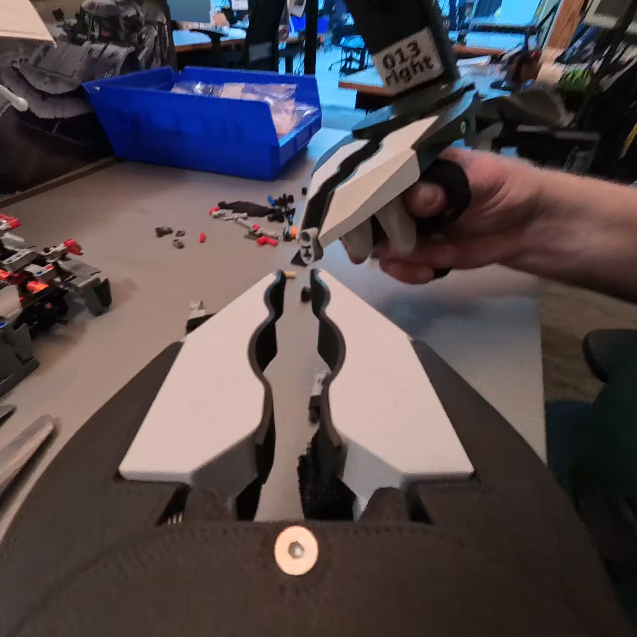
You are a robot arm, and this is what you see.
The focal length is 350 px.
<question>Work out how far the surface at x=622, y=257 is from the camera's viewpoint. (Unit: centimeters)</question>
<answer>Around 26.5 cm.</answer>
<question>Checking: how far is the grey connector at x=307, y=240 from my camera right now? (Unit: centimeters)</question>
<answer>Its depth is about 15.9 cm.</answer>
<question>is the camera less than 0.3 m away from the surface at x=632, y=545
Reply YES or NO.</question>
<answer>YES</answer>
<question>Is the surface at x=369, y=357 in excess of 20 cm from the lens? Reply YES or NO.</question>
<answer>NO</answer>
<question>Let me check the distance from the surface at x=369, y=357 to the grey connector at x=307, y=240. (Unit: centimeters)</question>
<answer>Best guess: 8.5 cm.</answer>
